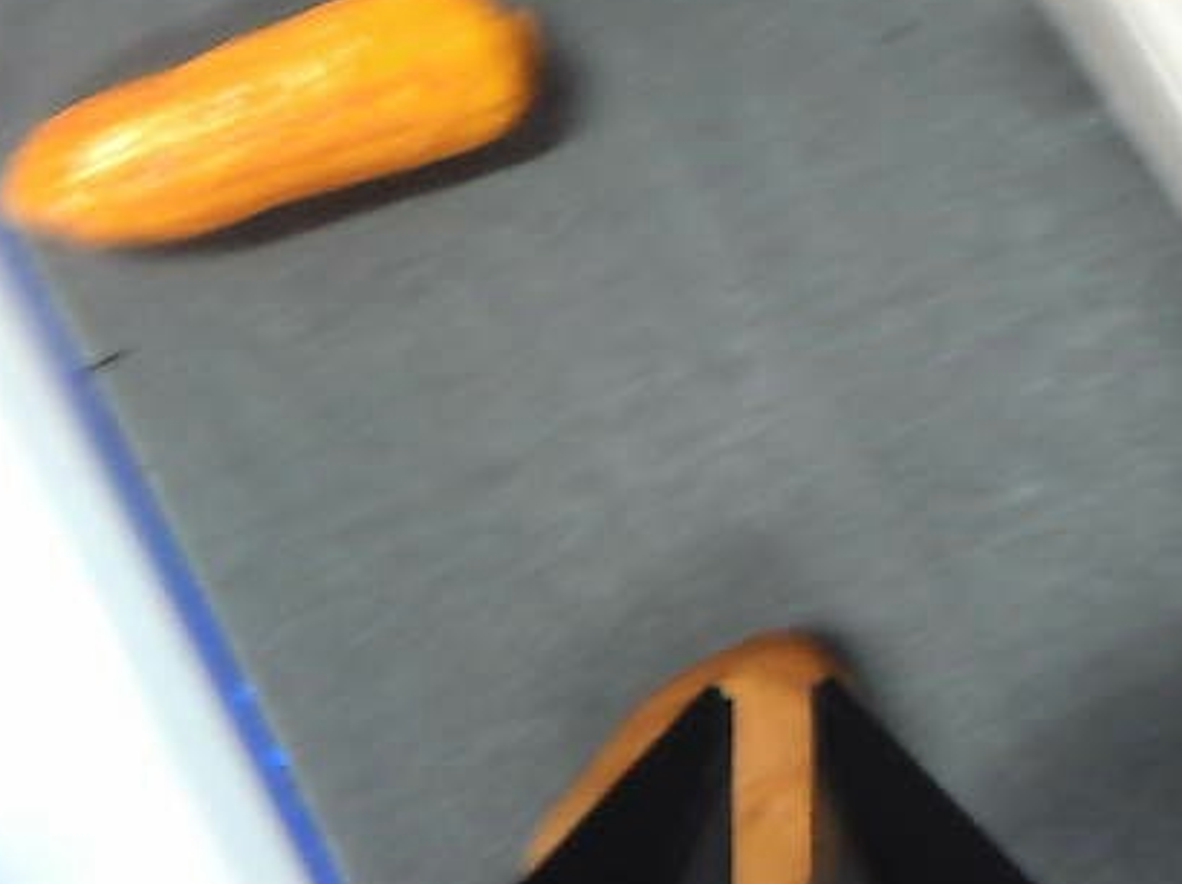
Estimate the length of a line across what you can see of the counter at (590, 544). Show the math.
Real span ≈ 29.4 cm
Opposite edges: (302, 776), (1110, 126)
Span in pixels = sqrt((1110 - 302)^2 + (776 - 126)^2) = 1037 px
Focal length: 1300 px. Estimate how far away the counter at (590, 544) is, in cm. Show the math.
Distance = focal length * real span / span in pixels = 1300 * 29.4 / 1037 = 36.9 cm
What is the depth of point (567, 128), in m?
0.37
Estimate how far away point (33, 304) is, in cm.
34.6
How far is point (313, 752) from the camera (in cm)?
33.5
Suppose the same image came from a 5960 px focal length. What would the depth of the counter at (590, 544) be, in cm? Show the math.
Distance = focal length * real span / span in pixels = 5960 * 29.4 / 1037 = 169.0 cm
